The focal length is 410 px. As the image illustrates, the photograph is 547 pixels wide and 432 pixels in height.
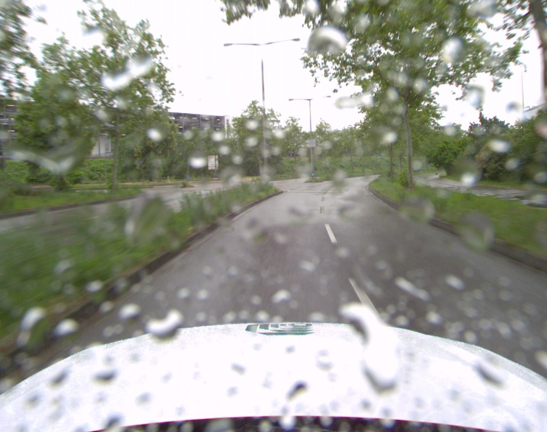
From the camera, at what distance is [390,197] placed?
795 inches

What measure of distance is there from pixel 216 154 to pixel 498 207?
5594cm

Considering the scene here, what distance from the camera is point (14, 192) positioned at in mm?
26178

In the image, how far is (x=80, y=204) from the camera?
18.9m

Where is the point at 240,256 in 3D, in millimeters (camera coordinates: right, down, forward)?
(-602, 715, 7637)

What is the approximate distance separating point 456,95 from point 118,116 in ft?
66.3

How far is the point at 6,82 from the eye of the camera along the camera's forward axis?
1501cm

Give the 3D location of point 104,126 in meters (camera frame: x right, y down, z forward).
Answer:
(-11.46, -5.96, 27.03)

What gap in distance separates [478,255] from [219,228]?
6.38 meters

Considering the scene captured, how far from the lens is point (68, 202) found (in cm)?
1919

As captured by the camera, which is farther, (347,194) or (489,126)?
(489,126)

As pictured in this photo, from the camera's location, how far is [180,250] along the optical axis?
26.0 feet

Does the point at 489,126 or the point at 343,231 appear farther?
the point at 489,126

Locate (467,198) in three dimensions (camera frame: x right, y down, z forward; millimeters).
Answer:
(7500, -698, 15766)

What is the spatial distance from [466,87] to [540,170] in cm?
625

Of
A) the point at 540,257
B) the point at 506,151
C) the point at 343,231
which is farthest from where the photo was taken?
the point at 506,151

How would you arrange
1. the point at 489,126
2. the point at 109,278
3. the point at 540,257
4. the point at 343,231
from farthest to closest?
the point at 489,126, the point at 343,231, the point at 540,257, the point at 109,278

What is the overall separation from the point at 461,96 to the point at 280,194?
12072 mm

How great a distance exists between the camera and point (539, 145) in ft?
70.5

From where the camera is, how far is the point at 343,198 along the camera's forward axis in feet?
75.4

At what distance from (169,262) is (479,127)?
71852 millimetres

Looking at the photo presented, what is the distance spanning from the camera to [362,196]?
79.9 ft

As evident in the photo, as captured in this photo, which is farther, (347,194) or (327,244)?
(347,194)
